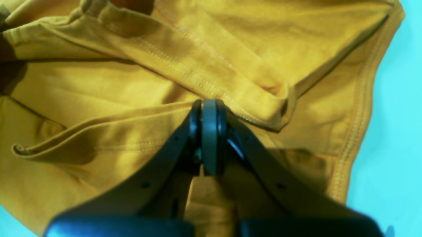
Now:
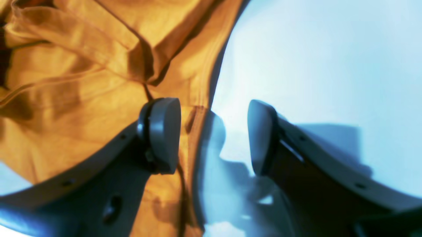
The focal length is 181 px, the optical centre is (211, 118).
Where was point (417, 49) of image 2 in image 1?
out of view
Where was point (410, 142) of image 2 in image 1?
out of view
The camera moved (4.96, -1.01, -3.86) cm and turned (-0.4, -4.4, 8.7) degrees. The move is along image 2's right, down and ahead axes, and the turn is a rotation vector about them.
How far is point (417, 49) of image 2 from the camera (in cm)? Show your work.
Same point in image 1: out of view, so can't triangulate
Depth by eye ≈ 12.0 cm
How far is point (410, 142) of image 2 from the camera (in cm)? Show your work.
Same point in image 1: out of view, so can't triangulate
Depth by eye ≈ 11.9 cm
